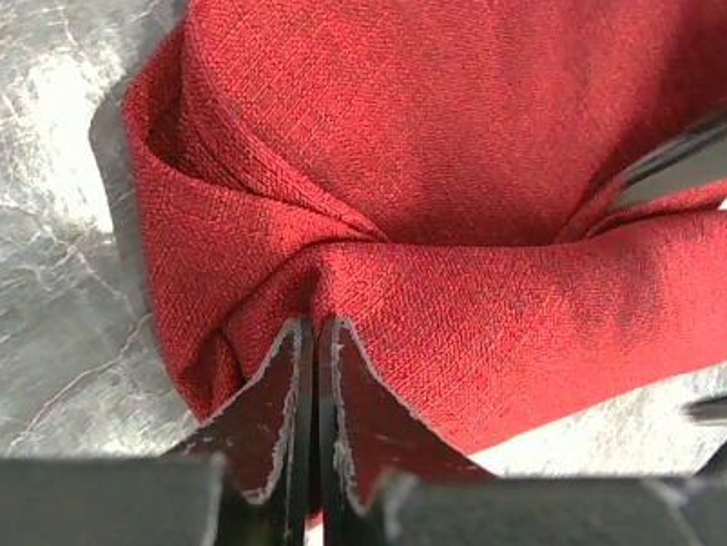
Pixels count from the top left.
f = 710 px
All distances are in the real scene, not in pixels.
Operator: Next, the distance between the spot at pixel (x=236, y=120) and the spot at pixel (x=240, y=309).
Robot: Approximately 3.9 centimetres.
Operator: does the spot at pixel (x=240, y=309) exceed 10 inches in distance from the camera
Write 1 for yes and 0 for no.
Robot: 0
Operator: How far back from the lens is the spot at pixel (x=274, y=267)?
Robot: Approximately 14.7 centimetres.
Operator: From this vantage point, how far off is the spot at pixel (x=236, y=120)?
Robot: Approximately 13.7 centimetres.
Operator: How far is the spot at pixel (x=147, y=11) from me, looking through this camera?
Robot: Approximately 13.2 centimetres.
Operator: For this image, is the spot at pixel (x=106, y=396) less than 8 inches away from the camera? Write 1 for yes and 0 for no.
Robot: 1
